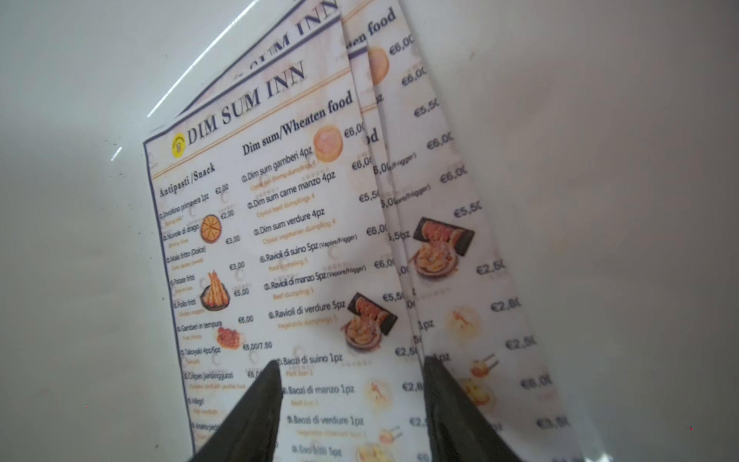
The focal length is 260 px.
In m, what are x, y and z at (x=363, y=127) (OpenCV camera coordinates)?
(0.003, -0.036, 0.101)

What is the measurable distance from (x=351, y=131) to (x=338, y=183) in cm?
2.0

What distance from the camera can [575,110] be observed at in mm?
76

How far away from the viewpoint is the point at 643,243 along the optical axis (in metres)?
0.071

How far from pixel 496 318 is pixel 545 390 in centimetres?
2.4

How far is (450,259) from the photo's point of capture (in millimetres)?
91

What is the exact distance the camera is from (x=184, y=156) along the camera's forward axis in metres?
0.140

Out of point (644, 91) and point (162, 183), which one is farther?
point (162, 183)

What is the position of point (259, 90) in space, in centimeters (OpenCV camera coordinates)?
(-4.3, -5.9, 11.8)

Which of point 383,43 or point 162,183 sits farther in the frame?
point 162,183

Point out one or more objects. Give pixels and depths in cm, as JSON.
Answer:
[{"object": "fanned Dim Sum menus", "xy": [280, 224], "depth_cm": 11.6}]

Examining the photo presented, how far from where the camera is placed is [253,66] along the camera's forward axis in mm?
120

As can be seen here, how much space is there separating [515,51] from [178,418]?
0.230 m

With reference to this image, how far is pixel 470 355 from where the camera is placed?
0.297ft

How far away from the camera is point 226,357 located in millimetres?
133

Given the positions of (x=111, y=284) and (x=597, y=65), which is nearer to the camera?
(x=597, y=65)

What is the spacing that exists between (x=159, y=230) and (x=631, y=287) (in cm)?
20.9

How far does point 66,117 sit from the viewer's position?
0.483ft
